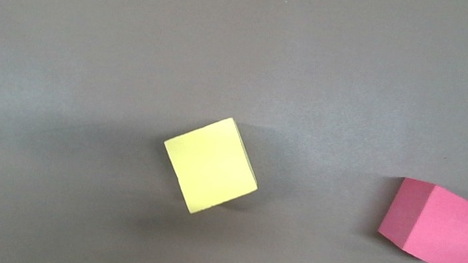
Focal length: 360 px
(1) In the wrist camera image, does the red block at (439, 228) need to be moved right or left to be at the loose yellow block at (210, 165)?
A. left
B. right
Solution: A. left
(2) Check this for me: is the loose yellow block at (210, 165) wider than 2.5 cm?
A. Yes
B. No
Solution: A. Yes
